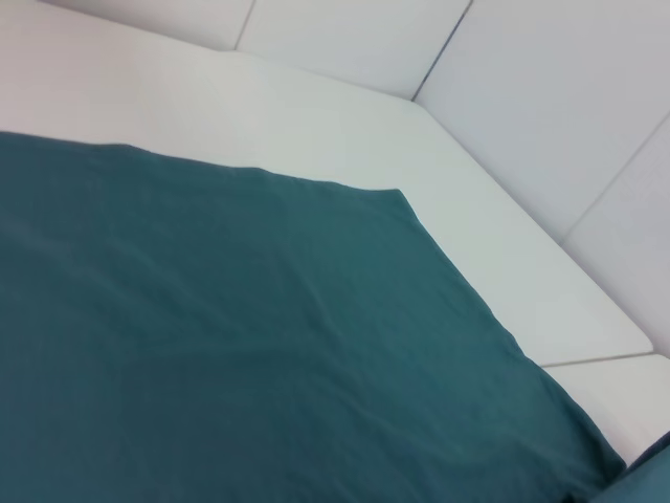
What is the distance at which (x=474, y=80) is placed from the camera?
3.465 ft

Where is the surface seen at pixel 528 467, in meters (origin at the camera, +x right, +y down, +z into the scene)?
(0.155, 0.165, 0.497)

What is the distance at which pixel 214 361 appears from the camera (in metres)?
0.430

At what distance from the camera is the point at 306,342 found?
49.0cm

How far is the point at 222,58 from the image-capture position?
0.868m

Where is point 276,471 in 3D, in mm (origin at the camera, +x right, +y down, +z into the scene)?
(-31, 130, 385)

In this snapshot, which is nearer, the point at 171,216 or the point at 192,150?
the point at 171,216

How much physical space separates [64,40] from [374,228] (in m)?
0.388

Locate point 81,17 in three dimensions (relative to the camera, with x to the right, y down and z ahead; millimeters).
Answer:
(-289, -279, 756)

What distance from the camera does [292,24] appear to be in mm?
919

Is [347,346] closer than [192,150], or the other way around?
[347,346]

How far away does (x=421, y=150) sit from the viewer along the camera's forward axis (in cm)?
96.0

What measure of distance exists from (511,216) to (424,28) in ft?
1.138

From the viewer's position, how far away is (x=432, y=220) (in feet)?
2.564

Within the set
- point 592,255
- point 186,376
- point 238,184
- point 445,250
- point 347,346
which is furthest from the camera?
point 592,255

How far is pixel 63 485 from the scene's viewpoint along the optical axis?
0.319m

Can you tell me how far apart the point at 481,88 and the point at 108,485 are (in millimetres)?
892

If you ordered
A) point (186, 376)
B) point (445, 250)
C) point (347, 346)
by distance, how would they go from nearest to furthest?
point (186, 376) → point (347, 346) → point (445, 250)

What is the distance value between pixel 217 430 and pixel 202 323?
0.090 meters

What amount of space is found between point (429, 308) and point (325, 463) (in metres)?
0.245

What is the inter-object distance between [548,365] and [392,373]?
0.214m

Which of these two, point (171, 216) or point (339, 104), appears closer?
point (171, 216)

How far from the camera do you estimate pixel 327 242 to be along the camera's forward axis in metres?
0.621
